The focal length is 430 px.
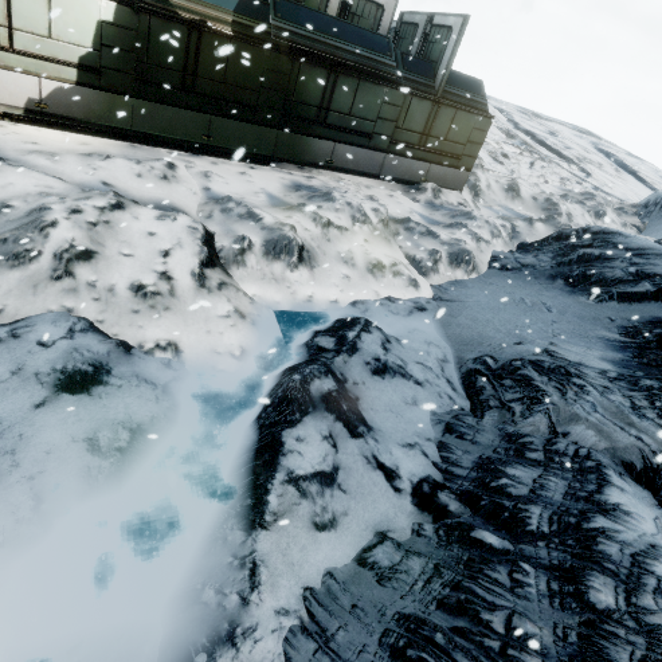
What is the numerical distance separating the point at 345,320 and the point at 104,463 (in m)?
4.25

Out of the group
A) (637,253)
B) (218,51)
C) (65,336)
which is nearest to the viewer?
(65,336)

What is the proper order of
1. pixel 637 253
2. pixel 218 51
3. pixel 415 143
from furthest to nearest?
pixel 415 143 → pixel 637 253 → pixel 218 51

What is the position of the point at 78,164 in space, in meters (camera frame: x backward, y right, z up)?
(-7.86, -4.87, 3.22)

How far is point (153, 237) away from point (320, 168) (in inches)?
276

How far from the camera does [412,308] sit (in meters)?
8.82

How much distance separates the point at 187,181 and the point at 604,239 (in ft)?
37.1

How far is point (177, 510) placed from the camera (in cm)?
434

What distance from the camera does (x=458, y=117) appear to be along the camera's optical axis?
1314 cm

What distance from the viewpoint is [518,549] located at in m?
3.95

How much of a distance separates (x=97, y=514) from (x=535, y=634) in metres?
3.68

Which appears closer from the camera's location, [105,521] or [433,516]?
[105,521]

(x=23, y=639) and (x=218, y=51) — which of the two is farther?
(x=218, y=51)

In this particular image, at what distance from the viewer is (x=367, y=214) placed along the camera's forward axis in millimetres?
10047

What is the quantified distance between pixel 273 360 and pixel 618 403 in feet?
15.2

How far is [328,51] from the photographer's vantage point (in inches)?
394

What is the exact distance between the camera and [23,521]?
3.69m

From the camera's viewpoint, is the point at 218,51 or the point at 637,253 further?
the point at 637,253

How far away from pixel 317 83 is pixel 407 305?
6.59 meters

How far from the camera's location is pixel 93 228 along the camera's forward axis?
6.15 metres

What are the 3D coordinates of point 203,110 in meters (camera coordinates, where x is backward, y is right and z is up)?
(-10.08, -3.16, 5.47)

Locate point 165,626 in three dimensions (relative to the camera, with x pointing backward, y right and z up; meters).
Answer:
(-3.50, -1.29, -2.27)

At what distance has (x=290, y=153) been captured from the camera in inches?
459
